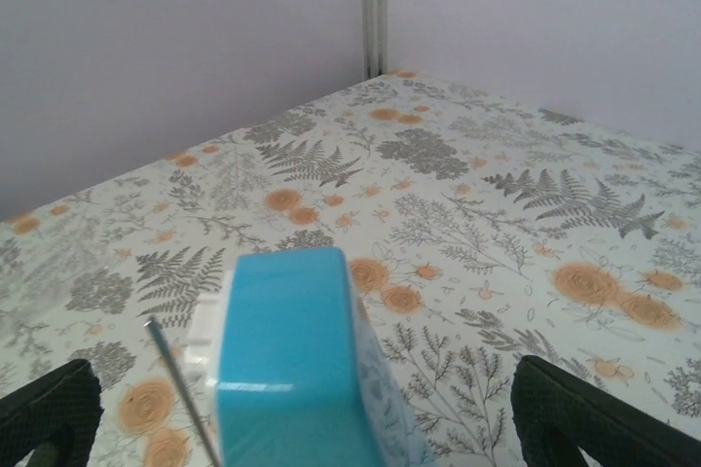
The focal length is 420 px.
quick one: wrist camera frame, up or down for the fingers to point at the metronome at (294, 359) It has to go up to point at the metronome at (294, 359).
